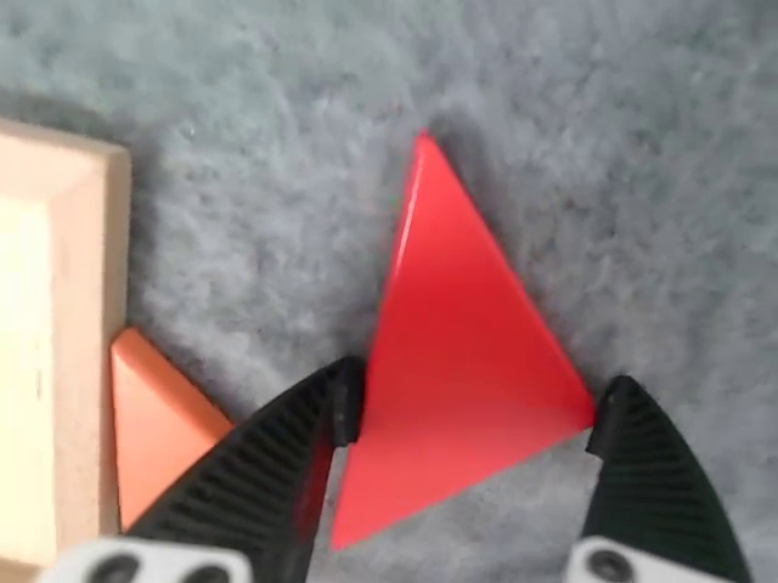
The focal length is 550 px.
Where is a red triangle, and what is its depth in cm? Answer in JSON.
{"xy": [474, 388], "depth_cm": 11.0}
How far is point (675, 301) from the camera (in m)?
0.110
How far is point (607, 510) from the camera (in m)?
0.084
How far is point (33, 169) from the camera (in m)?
0.093
